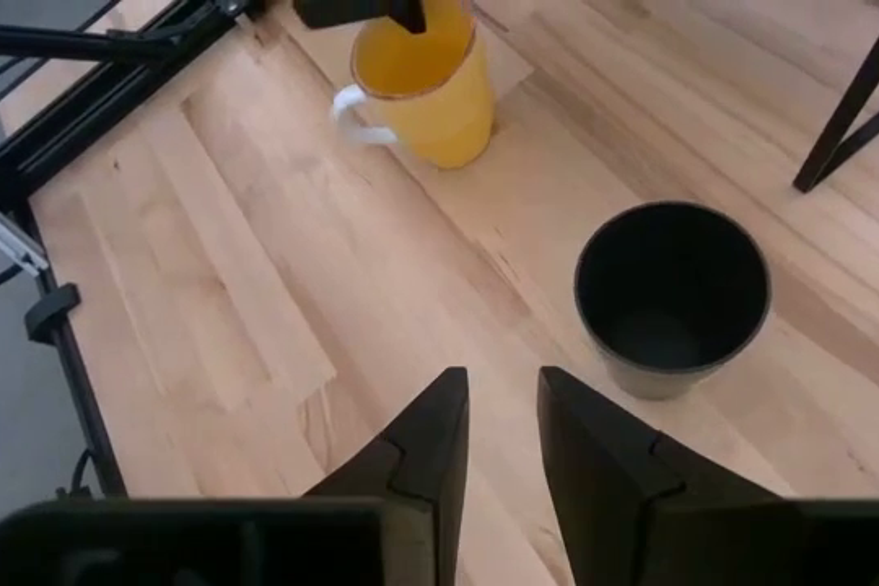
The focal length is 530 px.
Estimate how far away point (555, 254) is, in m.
0.379
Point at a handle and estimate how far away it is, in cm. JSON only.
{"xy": [371, 135], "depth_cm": 44.1}
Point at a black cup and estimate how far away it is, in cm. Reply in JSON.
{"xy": [671, 271], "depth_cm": 28.2}
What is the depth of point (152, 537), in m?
0.034
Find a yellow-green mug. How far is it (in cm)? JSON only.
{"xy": [419, 72], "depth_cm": 37.6}
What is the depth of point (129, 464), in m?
0.422
